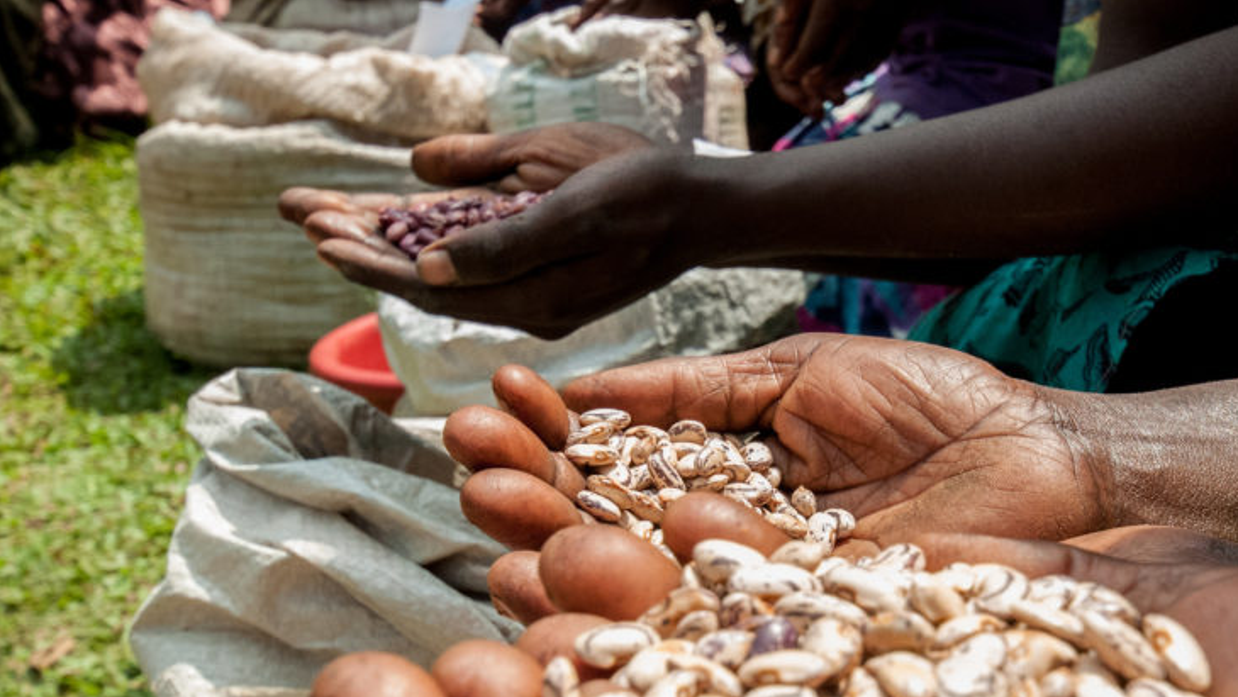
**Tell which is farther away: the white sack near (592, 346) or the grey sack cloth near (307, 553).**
The white sack

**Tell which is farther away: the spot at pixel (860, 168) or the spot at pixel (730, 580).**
The spot at pixel (860, 168)

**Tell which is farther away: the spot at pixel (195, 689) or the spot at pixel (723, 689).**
The spot at pixel (195, 689)

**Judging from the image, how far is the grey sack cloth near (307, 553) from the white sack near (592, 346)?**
Approx. 343mm

